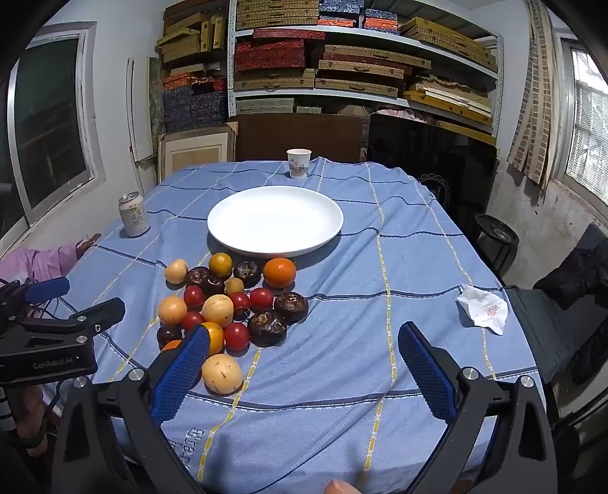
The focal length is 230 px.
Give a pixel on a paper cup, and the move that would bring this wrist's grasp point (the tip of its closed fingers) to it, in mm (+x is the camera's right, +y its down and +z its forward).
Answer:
(298, 162), offset (-21, -320, 520)

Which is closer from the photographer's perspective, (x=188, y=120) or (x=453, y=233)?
(x=453, y=233)

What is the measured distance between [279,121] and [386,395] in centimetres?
154.7

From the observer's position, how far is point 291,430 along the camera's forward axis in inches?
6.64

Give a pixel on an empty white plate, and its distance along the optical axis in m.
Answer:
(276,219), 0.472 m

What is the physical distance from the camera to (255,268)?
0.335 m

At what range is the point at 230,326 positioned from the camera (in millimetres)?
247

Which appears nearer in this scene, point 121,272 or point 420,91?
point 121,272

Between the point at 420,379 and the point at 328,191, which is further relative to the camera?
the point at 328,191

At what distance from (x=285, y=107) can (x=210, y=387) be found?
5.217 ft

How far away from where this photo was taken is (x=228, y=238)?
15.98 inches

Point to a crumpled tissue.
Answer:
(485, 309)

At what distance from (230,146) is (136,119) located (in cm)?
78.1

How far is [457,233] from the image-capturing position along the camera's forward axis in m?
0.441

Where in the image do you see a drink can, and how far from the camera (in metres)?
[134,214], 0.400 metres

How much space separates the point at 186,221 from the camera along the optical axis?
18.81 inches

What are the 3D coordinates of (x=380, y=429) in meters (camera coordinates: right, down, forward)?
(0.071, 0.163, 0.173)

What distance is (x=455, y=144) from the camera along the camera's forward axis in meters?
1.181

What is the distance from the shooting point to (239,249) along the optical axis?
34.1cm

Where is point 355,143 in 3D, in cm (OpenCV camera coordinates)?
(32.5, -74.7, 135.9)

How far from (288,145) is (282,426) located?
152.1cm
